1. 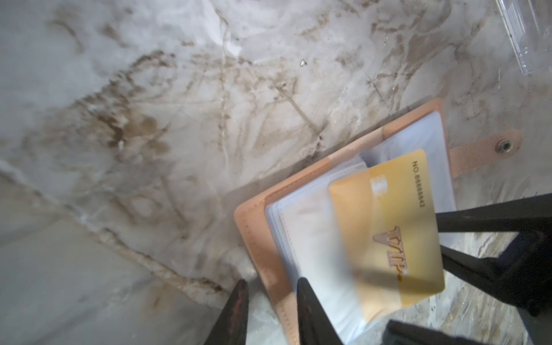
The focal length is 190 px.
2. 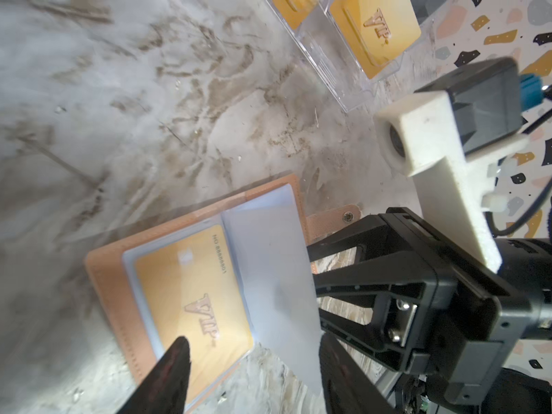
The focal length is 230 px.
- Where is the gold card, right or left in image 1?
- Right
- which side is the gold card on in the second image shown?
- Left
